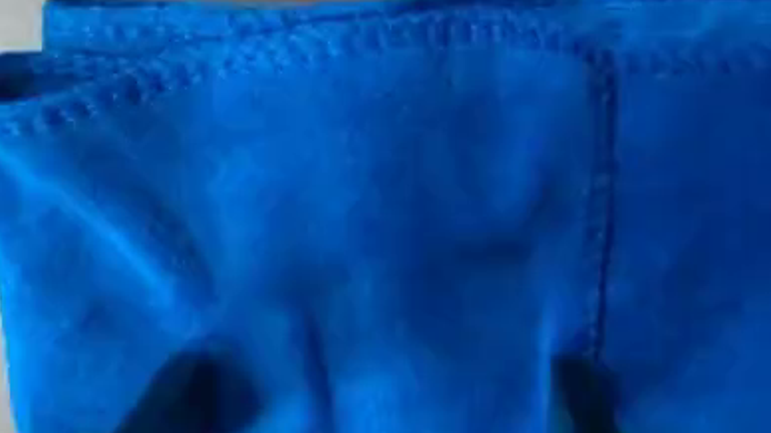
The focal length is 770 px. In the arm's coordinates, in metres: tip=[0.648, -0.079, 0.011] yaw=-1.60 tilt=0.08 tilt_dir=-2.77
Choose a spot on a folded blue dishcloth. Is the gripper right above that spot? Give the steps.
Folded blue dishcloth: at (426, 185)
Going straight down, the gripper lands at: (383, 377)
Offset right in the picture ≈ 0.009 m
Offset up in the picture ≈ 0.044 m
Picture right, in the arm's axes = (cos(yaw), sin(yaw)) = (cos(-1.60), sin(-1.60)) = (-0.029, -1.000)
Picture up, in the arm's axes = (-sin(yaw), cos(yaw)) = (1.000, -0.029)
Move = offset right * picture right + offset up * picture up = 0.009 * (-0.029, -1.000) + 0.044 * (1.000, -0.029) = (0.044, -0.010) m
Target = tip + move = (0.648, -0.079) + (0.044, -0.010) = (0.692, -0.089) m
Distance to move = sqrt(0.044^2 + (-0.010)^2) = 0.045 m
Lined up (within 0.02 m)? 0.045 >= 0.02, so no
